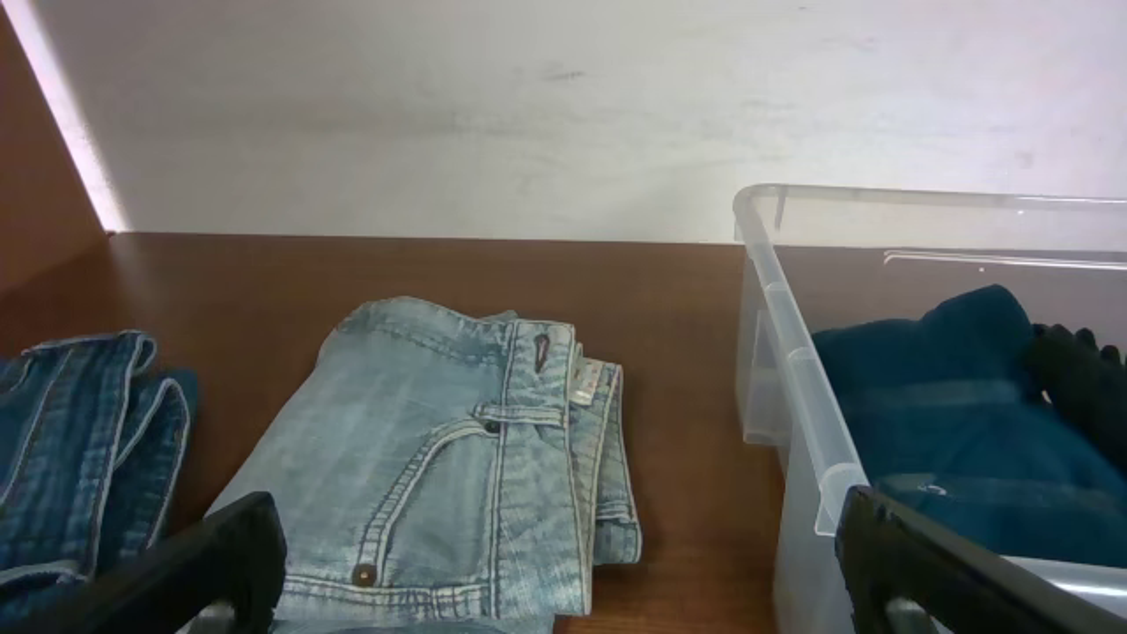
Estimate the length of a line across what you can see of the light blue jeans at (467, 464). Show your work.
True size ≈ 19.7 cm
Opposite edges: (243, 464), (626, 464)
Apparent size = 626 - 243 = 383 px
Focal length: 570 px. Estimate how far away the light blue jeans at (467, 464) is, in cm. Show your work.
Depth = focal length × true size / apparent size = 570 × 19.7 / 383 = 29.3 cm
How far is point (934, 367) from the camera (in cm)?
28.4
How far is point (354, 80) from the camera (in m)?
0.567
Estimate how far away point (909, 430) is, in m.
0.259
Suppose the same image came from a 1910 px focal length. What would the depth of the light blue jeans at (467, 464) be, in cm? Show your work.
Depth = focal length × true size / apparent size = 1910 × 19.7 / 383 = 98.2 cm
